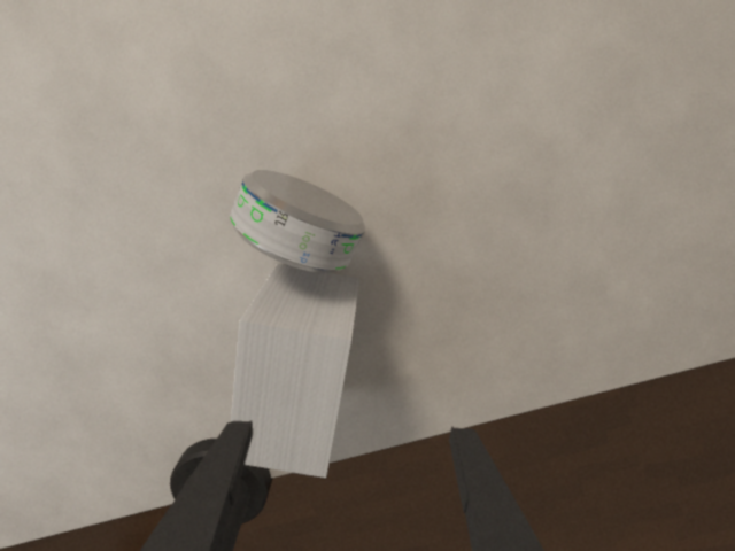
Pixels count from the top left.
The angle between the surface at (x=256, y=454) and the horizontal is 0 deg.
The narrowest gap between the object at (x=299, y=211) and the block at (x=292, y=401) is 2.3 centimetres.
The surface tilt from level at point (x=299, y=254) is 14 deg.
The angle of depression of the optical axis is 69 deg.
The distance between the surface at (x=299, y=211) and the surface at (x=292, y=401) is 11.7 centimetres.
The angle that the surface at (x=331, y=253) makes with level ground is 41 deg.
